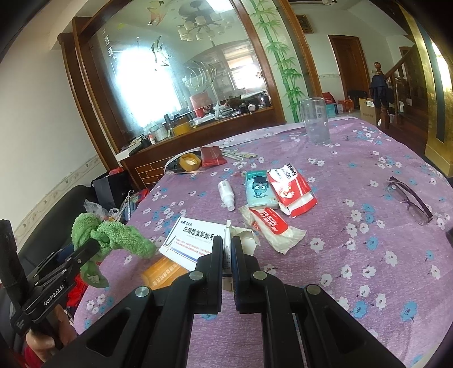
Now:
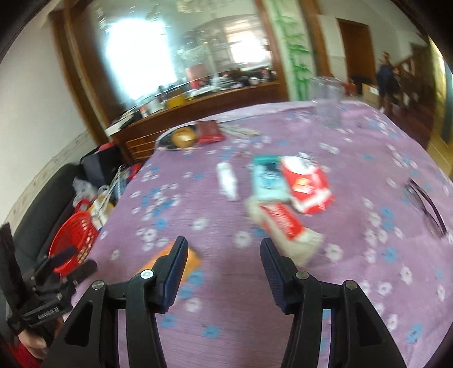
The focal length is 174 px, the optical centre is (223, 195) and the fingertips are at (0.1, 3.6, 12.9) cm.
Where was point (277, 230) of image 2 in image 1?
[266, 230]
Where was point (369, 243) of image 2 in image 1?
[351, 234]
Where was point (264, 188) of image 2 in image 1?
[255, 197]
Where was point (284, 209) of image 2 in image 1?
[272, 212]
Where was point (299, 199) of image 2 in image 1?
[284, 203]
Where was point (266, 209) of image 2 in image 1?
[255, 211]
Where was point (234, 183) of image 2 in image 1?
[231, 196]
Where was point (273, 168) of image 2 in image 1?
[263, 181]
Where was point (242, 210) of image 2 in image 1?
[239, 218]
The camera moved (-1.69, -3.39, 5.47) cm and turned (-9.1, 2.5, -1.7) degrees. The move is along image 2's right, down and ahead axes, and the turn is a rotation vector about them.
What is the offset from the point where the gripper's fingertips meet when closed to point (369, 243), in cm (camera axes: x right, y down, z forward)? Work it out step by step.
Same point in image 1: (351, 234)
Lens distortion: too large to triangulate
Depth ≈ 16.8 cm
Right of the camera ≈ 20.0 cm
Down from the camera ≈ 6.5 cm
From the fingertips = (right, down, depth) - fingertips = (20.0, 6.5, 16.8) - (0.1, 3.6, 12.9) = (19.9, 2.9, 3.9) cm
Between the fingers? no
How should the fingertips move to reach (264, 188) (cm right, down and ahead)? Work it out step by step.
Same point in image 1: (255, 197)
Lens distortion: small
Corrected for the turn = (255, 197) rotated by (9.1, -2.5, 1.7) degrees = (248, 170)
Disparity in y = 170 - 188 = -18 px
Pixels from centre = 170 - 195 = -25 px
Depth = (focal length × move down - pixels from centre × move ahead) / disparity = (174 × (-3.39) - (-25) × 5.47) / (-18) = (-589.86 - (-136.75)) / (-18) = -453.11 / (-18) = 25.2 cm
Right of the camera = (x - centre x) × depth / focal length = (264 - 223) × 25.2 / 174 = 5.9 cm
Down from the camera = (y - centre y) × depth / focal length = (188 - 195) × 25.2 / 174 = -1.0 cm
From the fingertips = (right, down, depth) - fingertips = (5.9, -1.0, 25.2) - (0.1, 3.6, 12.9) = (5.8, -4.6, 12.3) cm
Between the fingers? no
